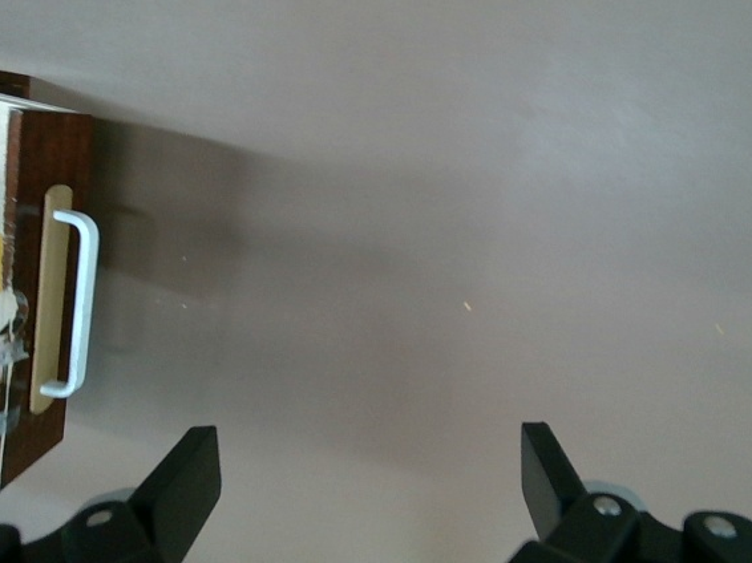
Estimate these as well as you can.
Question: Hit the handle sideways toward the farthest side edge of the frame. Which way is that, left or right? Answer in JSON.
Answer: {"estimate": "right"}

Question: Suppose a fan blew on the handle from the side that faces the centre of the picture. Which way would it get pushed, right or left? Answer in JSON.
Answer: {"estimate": "left"}

